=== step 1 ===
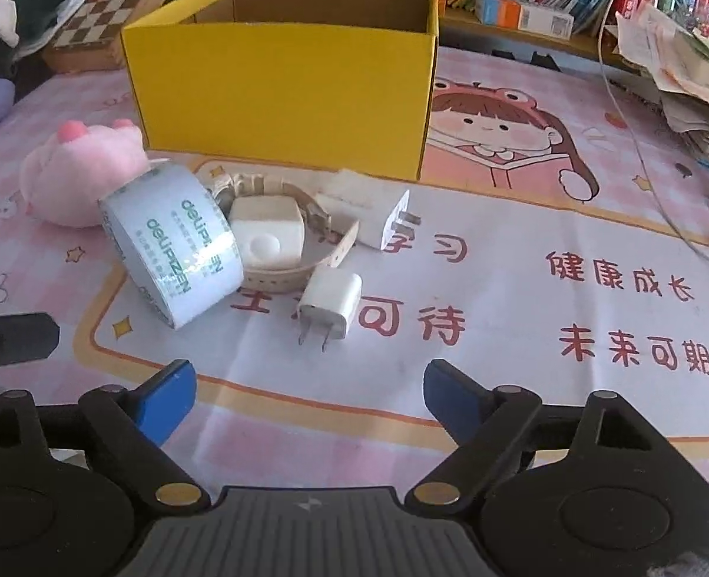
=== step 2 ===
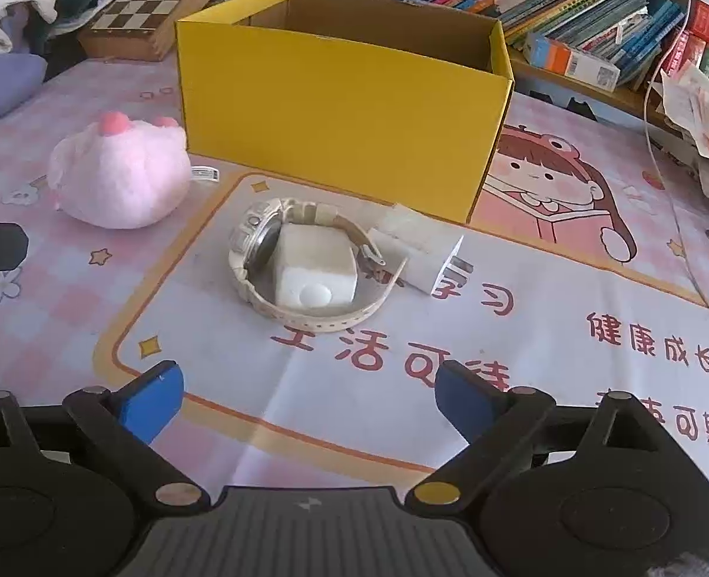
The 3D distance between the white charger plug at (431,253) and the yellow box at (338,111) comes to 11 centimetres.
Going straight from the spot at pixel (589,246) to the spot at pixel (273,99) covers 28 centimetres.
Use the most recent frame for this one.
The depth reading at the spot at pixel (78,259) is 25 centimetres.
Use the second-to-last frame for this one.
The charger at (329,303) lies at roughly 22 centimetres from the camera.
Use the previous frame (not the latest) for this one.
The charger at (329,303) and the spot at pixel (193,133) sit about 21 centimetres from each other.
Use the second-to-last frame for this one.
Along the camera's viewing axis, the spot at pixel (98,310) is 24 centimetres out.
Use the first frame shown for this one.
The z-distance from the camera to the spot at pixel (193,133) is 33 centimetres.
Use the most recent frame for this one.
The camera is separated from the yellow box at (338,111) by 28 centimetres.
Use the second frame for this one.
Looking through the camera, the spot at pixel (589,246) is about 33 centimetres away.
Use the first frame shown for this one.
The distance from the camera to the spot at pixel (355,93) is 28 centimetres.
